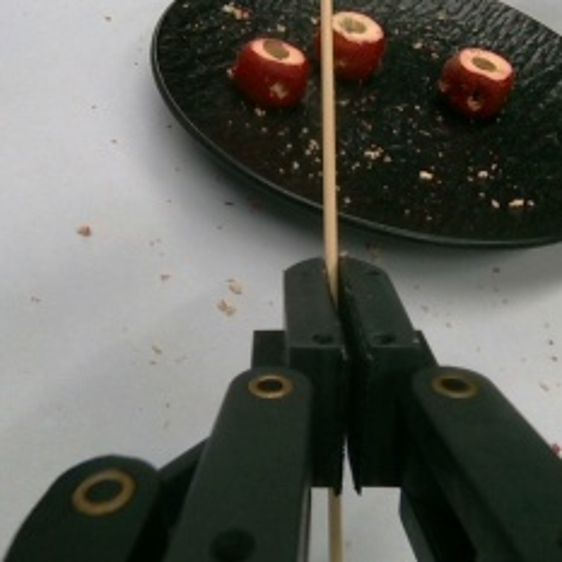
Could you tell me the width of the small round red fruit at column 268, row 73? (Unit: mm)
29 millimeters

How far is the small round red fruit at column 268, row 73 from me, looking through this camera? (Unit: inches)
7.9 inches

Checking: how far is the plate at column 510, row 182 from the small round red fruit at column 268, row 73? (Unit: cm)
10.1 centimeters

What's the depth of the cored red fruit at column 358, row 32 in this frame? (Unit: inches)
9.2 inches

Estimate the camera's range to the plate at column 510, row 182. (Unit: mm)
200 millimeters

